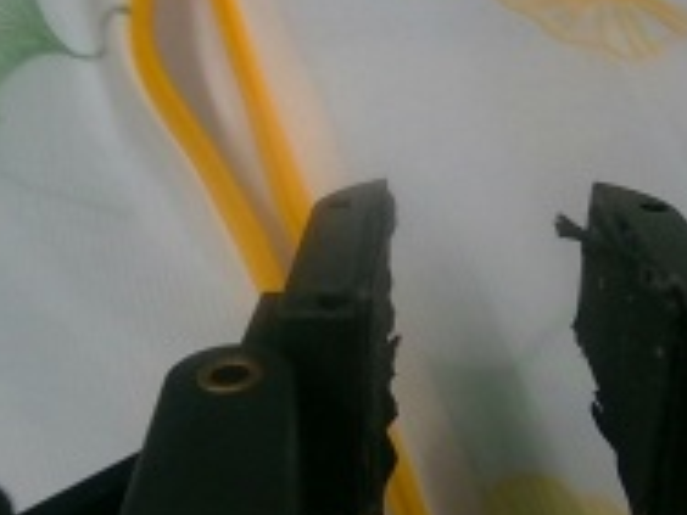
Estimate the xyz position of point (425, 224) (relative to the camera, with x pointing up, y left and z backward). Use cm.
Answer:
(0.6, -1.6, -15.1)

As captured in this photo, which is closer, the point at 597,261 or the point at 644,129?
the point at 597,261

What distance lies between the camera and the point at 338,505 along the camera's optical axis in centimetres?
7.8

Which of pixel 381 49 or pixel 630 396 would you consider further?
pixel 381 49

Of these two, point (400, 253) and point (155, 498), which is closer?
point (155, 498)

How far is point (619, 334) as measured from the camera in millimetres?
85

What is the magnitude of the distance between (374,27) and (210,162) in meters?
0.049

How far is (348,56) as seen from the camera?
0.560 feet

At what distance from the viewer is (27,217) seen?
0.161 m

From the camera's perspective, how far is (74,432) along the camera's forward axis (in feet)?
0.463

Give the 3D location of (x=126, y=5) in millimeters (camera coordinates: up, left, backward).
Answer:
(57, 49, -181)

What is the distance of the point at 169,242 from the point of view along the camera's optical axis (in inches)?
6.08

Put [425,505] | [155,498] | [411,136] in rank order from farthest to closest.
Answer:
1. [411,136]
2. [425,505]
3. [155,498]

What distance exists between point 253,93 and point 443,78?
0.040 metres

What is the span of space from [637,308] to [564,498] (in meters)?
0.058

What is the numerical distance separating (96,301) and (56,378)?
0.015 meters

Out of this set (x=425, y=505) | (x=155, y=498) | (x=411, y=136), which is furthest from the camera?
(x=411, y=136)

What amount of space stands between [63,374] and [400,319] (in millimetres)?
60

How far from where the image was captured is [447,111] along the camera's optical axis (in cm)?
16.2

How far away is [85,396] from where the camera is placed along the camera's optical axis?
0.471 ft

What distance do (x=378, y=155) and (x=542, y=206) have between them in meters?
0.034

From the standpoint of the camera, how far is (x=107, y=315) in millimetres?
150

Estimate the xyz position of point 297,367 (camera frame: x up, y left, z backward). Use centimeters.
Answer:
(-1.0, 0.4, -7.5)
